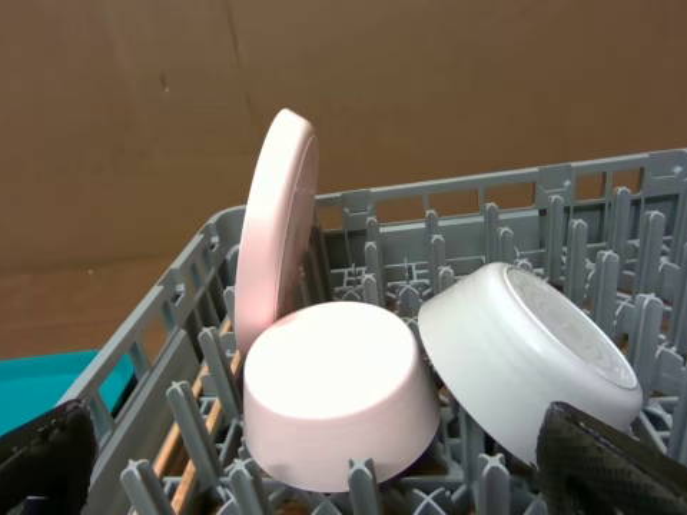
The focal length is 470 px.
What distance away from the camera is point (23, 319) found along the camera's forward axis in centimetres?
55.7

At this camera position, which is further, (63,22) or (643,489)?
(63,22)

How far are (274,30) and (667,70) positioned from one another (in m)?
0.438

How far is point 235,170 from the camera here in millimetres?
602

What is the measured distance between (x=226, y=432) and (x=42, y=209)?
0.514 m

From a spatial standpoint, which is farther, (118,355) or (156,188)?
(156,188)

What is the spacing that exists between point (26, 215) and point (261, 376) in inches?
23.41

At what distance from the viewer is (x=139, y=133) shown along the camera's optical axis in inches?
23.01

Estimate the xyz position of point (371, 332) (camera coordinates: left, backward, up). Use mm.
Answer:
(-15, -264, -42)

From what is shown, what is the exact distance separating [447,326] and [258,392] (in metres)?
0.101

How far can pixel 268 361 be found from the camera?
0.844 ft

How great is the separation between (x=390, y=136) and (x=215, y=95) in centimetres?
22.0

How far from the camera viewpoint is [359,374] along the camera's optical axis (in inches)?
9.29

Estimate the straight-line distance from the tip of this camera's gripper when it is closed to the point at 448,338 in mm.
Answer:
143

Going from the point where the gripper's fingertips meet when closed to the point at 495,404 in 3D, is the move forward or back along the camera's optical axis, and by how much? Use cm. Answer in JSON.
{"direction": "forward", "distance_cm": 11.3}

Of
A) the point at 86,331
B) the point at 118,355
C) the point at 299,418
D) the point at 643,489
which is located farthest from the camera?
the point at 86,331

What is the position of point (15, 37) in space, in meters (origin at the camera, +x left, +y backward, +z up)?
(0.401, -0.537, 0.269)

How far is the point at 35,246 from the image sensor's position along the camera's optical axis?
2.208ft

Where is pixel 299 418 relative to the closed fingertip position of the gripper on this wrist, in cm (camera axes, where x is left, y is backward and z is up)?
(1.5, -12.5, -4.2)

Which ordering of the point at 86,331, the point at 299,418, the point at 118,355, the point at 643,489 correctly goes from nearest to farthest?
the point at 643,489 < the point at 299,418 < the point at 118,355 < the point at 86,331

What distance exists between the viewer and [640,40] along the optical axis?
1.689ft

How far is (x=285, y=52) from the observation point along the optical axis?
21.05 inches

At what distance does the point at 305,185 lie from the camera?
0.312m

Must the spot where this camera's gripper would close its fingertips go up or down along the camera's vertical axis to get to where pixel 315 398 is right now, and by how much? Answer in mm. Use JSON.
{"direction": "down", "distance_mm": 35}

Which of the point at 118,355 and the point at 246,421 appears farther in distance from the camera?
the point at 118,355

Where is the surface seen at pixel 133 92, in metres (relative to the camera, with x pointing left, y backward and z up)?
(0.262, -0.561, 0.206)

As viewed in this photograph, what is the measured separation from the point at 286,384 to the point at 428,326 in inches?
3.08
